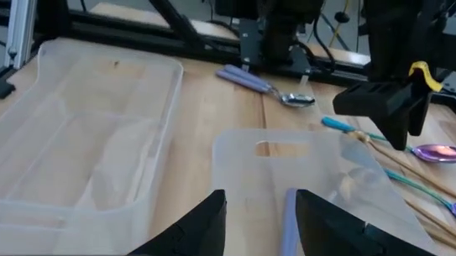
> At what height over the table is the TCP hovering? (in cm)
The tips are 14.4 cm up.
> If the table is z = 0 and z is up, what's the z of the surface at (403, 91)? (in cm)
Its height is 12.8 cm.
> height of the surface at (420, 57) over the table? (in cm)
Its height is 15.6 cm.
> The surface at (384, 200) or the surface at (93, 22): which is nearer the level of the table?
It's the surface at (384, 200).
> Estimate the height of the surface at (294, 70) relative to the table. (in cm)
Its height is 2.2 cm.
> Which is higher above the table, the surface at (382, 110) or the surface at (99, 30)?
It's the surface at (382, 110).
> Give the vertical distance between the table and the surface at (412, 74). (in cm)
It's 14.0 cm up.
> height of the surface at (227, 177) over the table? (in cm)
It's 0.0 cm up.
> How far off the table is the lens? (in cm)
The camera is at 23.0 cm.
